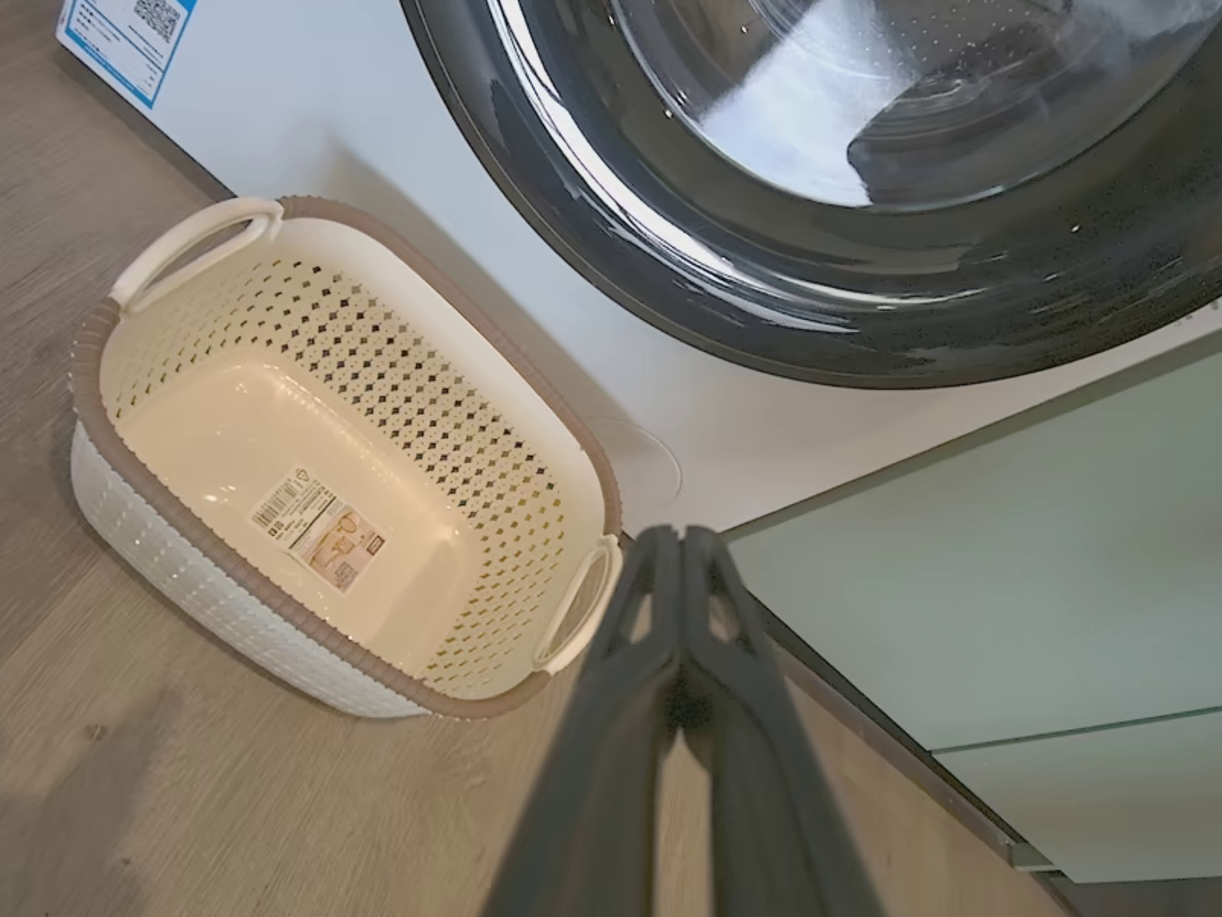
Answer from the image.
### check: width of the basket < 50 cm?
yes

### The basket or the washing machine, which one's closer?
washing machine

